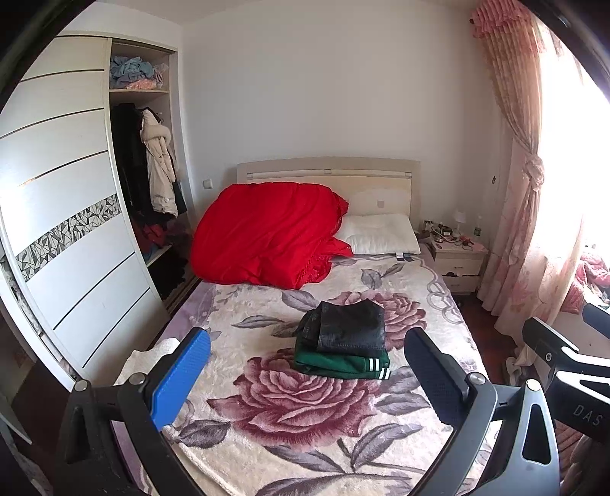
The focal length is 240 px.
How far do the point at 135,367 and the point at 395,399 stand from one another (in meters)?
1.001

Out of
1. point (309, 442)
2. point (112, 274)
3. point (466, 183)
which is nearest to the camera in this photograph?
point (309, 442)

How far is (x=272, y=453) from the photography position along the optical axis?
19.68 inches

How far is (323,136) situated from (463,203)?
1.290m

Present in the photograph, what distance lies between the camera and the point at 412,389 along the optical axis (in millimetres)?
655

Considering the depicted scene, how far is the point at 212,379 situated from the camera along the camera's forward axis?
74.4 centimetres

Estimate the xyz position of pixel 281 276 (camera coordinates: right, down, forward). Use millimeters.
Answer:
(-115, 80, 1194)

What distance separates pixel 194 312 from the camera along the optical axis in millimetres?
1085

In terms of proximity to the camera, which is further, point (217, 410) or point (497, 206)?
point (497, 206)

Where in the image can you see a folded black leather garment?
[349,324]

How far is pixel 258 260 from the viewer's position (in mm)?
1246

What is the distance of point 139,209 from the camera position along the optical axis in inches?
63.43

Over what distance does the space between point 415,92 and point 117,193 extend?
222.8cm

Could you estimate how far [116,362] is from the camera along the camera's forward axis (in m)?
1.068

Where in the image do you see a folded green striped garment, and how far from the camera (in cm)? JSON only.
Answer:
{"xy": [339, 364], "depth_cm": 73.9}

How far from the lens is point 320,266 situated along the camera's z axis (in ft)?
4.276

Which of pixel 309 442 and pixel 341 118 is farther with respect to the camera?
pixel 341 118

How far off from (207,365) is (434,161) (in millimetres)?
1973

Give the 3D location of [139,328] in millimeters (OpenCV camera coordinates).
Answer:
(-1191, 493, 1339)
